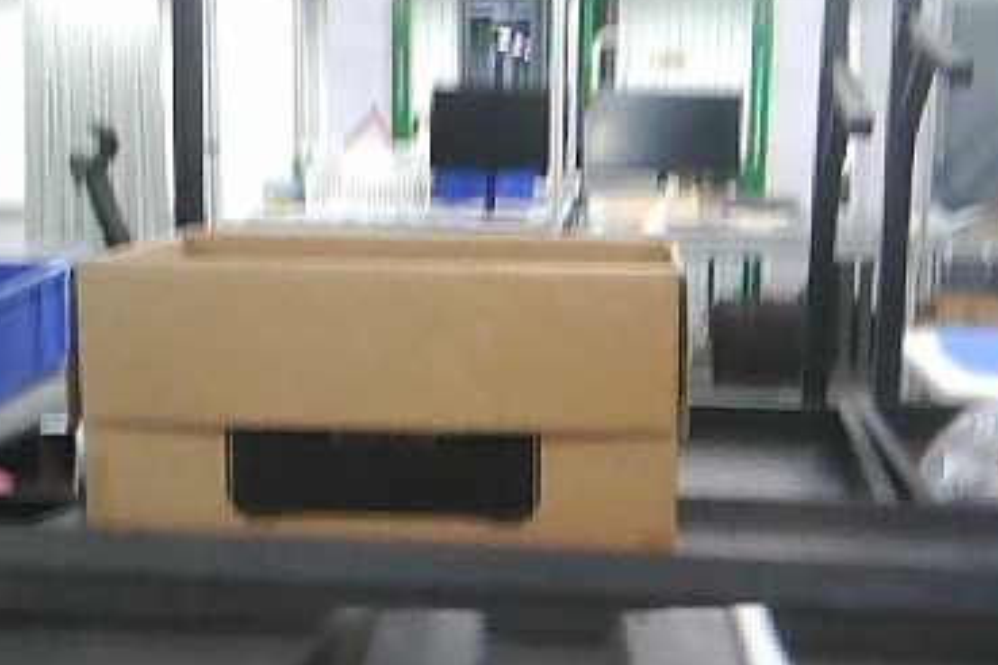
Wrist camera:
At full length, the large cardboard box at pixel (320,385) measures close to forty-five centimetres.
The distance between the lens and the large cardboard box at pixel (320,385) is one hundred two centimetres.
